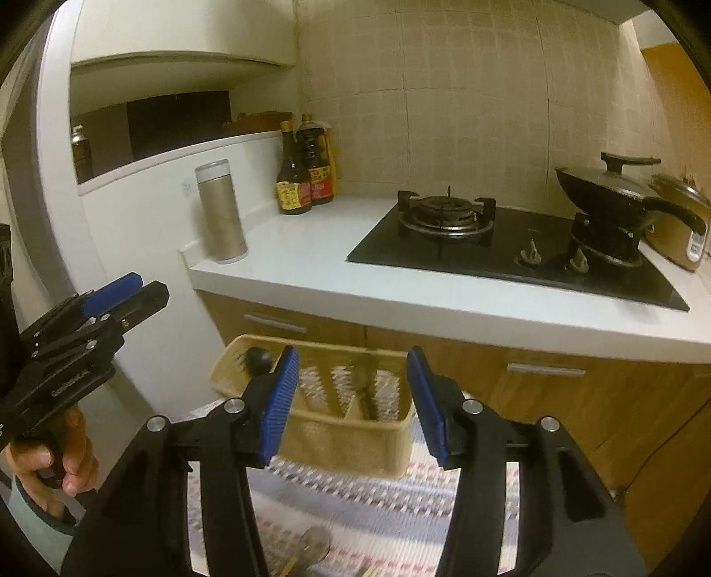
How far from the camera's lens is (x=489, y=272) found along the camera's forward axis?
15.13 inches

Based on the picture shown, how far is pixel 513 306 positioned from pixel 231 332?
0.584 meters

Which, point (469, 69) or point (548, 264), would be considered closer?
point (548, 264)

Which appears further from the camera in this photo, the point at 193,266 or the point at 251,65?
the point at 251,65

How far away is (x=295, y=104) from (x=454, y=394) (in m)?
1.008

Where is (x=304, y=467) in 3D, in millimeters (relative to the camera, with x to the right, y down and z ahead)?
(-60, 214, 274)

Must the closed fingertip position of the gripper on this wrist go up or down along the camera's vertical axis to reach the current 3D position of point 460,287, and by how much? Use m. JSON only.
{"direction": "up", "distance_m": 0.038}

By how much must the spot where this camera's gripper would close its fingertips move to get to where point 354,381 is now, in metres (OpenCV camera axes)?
(-0.001, 0.056, 0.133)

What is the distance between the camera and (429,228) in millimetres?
538

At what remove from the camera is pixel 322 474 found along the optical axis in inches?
10.43

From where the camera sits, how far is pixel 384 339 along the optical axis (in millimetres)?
422

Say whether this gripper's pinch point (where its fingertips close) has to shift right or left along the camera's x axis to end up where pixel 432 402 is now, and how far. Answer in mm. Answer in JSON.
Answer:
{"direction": "right", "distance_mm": 25}

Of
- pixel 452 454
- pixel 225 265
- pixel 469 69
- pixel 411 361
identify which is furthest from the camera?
pixel 469 69

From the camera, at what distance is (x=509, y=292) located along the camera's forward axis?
34.7cm

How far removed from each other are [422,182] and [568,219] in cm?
48.2

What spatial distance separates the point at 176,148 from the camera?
706 millimetres

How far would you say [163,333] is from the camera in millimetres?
471

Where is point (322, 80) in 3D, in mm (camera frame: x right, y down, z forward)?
(-108, -708, 725)

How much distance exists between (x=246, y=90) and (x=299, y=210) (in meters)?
0.615

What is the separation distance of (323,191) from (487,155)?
52.1 centimetres

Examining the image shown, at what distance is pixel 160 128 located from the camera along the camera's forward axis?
615 millimetres

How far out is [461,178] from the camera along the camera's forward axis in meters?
0.756

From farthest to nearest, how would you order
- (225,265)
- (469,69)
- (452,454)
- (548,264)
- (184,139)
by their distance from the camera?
(184,139) > (469,69) > (225,265) > (548,264) > (452,454)

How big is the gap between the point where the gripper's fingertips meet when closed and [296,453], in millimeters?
207

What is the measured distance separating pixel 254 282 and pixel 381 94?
2.296ft

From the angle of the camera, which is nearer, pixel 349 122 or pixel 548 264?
pixel 548 264

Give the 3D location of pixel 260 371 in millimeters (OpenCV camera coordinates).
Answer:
(-100, 87, 267)
